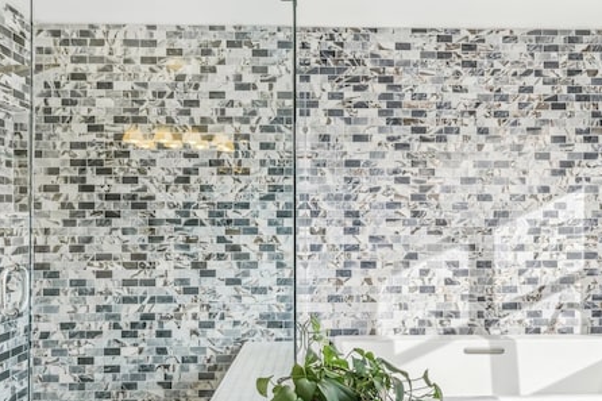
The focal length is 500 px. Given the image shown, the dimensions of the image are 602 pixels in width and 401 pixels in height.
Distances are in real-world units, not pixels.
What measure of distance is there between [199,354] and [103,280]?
451 millimetres

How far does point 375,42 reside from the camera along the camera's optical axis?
310cm

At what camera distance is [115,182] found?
1.94 metres

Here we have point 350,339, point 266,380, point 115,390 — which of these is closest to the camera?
point 266,380

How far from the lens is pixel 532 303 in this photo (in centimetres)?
302

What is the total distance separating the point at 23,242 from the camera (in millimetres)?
1942

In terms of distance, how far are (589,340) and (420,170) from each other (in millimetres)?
1436

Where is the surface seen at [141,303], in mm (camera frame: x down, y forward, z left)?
(390, 1928, 600)

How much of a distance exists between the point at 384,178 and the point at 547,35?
4.47 ft

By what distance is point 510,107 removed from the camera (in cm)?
307

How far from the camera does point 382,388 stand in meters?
1.25

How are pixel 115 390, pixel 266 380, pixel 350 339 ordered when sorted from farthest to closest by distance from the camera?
pixel 350 339
pixel 115 390
pixel 266 380

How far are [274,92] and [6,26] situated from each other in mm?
1034

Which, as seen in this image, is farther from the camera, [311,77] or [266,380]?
[311,77]

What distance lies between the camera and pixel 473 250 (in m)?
3.03

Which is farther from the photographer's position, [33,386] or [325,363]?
[33,386]

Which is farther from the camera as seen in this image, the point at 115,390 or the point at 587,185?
the point at 587,185

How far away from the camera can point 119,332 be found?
1912 millimetres

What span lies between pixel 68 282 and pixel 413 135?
6.80 ft

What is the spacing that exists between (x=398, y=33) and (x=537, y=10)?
80 centimetres

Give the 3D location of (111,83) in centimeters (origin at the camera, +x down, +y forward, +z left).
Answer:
(-43, 194, 70)

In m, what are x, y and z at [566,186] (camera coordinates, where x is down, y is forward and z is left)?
(-0.09, 3.03, -1.67)

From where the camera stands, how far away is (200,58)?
6.38ft
